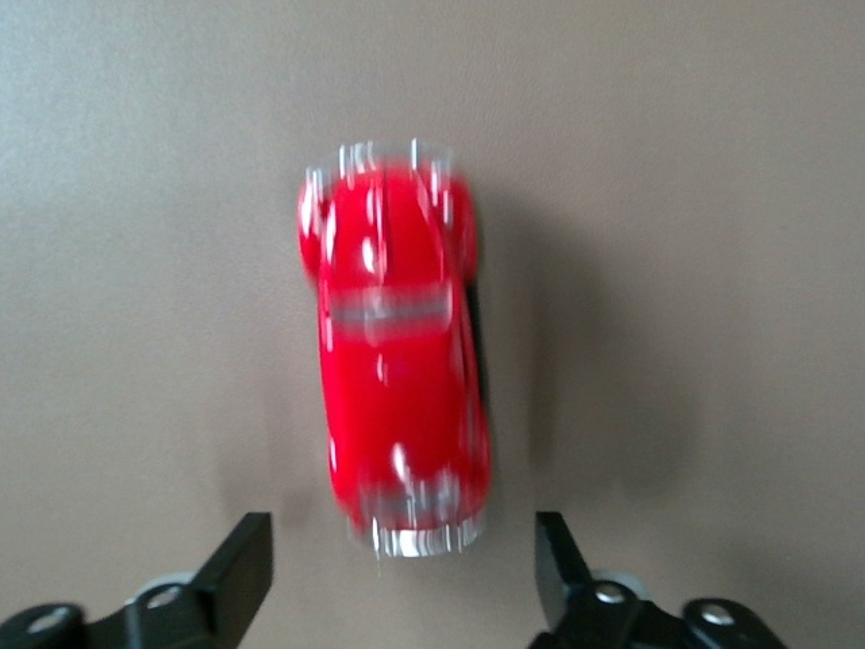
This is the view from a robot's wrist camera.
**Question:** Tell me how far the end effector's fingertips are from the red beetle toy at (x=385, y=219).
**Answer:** 9.8 cm.

